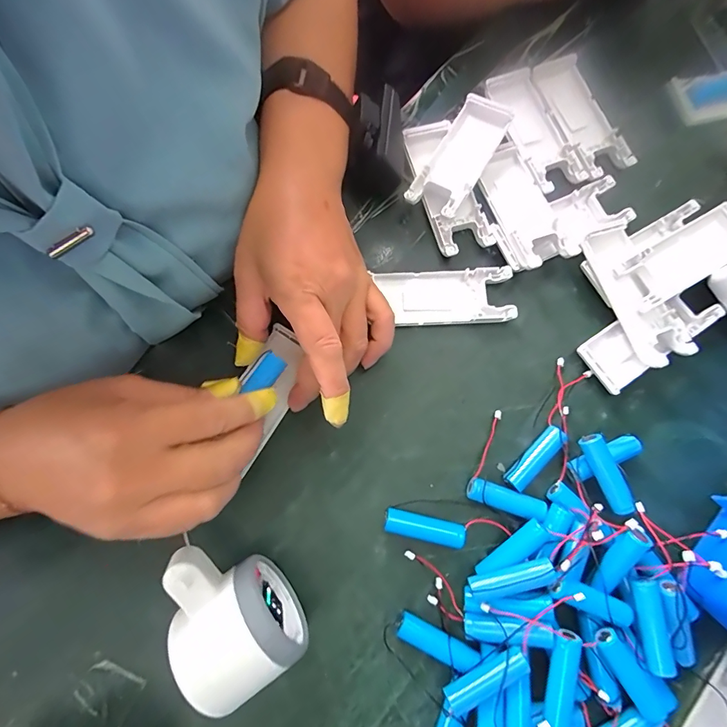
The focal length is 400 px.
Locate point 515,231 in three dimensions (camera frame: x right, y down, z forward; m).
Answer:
(0.109, -0.095, 0.289)

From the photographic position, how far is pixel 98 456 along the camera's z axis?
0.603ft

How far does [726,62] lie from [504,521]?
16.64 inches

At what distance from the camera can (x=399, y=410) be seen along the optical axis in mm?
281

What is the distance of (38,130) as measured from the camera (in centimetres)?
16.8

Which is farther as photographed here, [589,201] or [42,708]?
[589,201]

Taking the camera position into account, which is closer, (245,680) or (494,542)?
(245,680)

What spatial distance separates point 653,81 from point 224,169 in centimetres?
38.0

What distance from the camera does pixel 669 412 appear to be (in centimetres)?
28.4

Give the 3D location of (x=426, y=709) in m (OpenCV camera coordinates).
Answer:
(0.038, 0.210, 0.244)

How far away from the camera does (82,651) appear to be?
246 mm

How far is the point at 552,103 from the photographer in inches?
12.84

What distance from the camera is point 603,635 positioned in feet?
0.77

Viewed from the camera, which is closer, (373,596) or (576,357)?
(373,596)

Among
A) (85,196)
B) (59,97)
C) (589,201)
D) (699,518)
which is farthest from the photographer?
(589,201)

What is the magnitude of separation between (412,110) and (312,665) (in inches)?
15.98

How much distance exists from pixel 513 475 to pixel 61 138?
305 millimetres

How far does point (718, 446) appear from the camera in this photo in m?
0.28

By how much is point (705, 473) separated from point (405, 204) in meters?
0.28

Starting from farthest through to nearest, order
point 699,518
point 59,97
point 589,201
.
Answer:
point 589,201 > point 699,518 > point 59,97

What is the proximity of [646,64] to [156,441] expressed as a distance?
1.605ft

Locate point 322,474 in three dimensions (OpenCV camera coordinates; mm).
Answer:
(-28, 75, 271)

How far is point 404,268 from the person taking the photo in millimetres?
297
